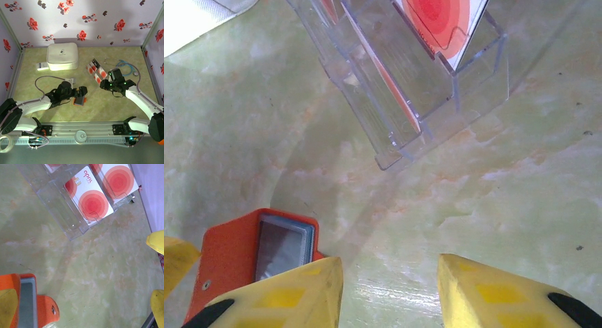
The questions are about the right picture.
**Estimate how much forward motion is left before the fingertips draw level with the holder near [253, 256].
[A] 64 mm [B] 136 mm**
[B]

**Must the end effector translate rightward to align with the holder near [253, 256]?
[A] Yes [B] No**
[B]

